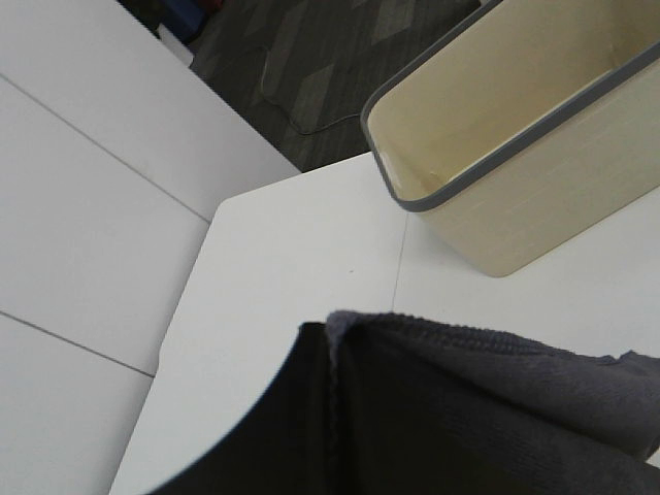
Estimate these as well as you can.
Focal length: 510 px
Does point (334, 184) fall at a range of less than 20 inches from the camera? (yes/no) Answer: no
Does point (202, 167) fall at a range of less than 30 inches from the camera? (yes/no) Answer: no
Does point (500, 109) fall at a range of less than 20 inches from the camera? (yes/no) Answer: no
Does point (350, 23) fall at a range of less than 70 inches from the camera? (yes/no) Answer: no
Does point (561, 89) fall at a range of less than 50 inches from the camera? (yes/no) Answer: yes
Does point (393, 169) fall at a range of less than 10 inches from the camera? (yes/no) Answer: no
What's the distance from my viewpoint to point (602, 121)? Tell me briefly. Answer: Somewhere near 20.2 inches.
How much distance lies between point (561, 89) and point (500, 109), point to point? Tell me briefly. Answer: approx 3.5 inches
